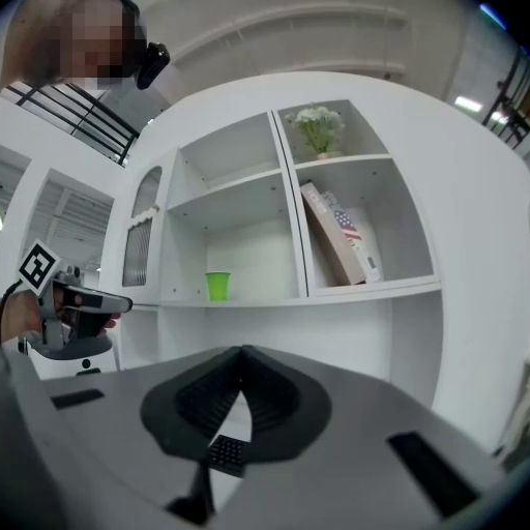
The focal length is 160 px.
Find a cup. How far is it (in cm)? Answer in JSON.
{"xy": [216, 287], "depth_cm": 41.7}
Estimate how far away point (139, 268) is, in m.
0.49
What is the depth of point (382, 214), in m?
0.37
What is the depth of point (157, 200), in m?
0.50
